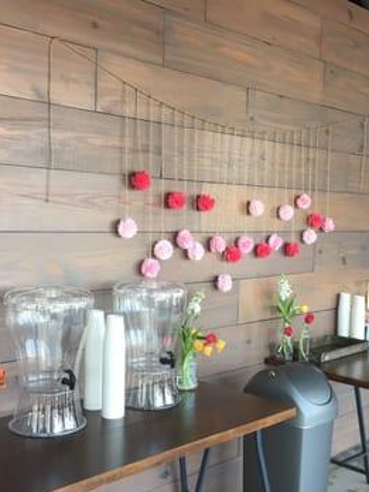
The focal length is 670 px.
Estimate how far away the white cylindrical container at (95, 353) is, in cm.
228.7
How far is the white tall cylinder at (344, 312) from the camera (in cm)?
364.6
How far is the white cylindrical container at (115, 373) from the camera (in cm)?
222.3
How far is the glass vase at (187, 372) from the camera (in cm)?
260.5
